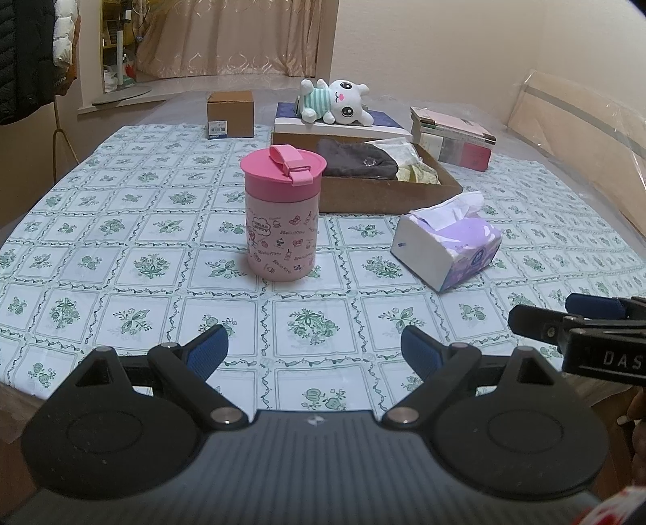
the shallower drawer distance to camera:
No shallower drawer visible.
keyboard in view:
No.
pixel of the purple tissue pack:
(x=448, y=242)
